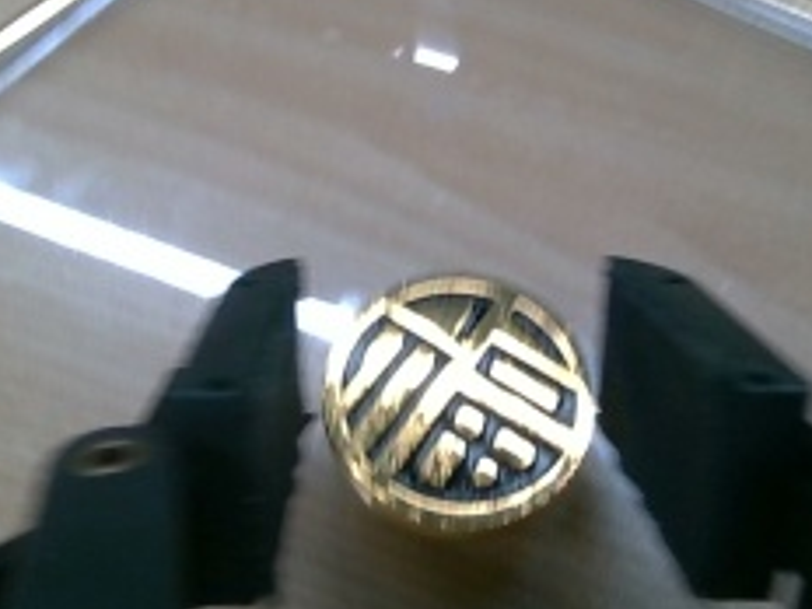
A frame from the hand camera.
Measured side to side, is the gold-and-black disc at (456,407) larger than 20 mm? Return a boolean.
True
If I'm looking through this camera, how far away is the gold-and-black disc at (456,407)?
0.090 m
